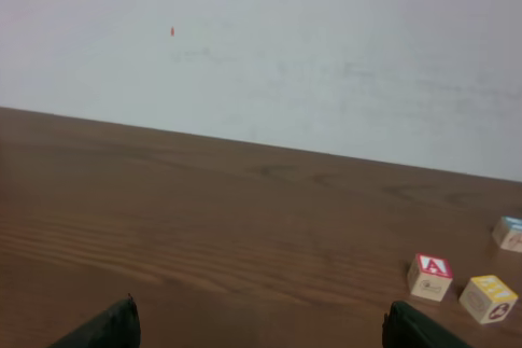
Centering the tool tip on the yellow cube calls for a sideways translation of 20.1 cm right.
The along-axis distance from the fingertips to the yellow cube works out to 16.4 cm.
